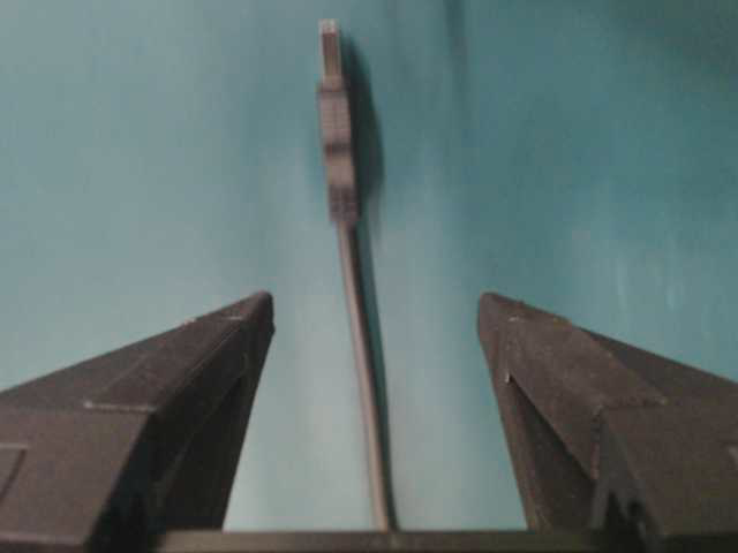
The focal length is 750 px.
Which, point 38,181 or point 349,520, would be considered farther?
point 349,520

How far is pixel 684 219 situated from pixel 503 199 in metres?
0.047

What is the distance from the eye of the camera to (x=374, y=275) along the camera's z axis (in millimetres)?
204

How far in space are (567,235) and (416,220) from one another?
4.0cm

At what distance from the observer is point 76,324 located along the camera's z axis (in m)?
0.215

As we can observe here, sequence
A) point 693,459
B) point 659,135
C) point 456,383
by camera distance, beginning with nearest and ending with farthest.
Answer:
point 693,459
point 659,135
point 456,383

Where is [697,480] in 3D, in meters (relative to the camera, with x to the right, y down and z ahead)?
(0.033, 0.019, 0.075)

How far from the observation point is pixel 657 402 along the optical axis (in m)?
0.088

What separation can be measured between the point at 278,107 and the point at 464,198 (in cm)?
5.3

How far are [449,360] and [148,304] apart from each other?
0.282 ft

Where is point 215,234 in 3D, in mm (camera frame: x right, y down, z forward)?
(-40, -14, 203)

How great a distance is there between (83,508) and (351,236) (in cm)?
13.5

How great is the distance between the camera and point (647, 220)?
0.194 m

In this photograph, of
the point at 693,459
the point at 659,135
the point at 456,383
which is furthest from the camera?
the point at 456,383

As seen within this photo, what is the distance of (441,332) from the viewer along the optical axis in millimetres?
207

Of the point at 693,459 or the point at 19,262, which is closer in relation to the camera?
the point at 693,459

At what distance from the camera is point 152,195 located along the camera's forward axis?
201mm

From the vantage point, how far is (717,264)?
0.196 metres

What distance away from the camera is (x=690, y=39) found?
0.179 metres

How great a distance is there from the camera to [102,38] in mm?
189

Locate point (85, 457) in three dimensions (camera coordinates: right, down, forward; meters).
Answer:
(-0.029, 0.018, 0.078)

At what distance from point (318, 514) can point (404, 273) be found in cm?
8.2
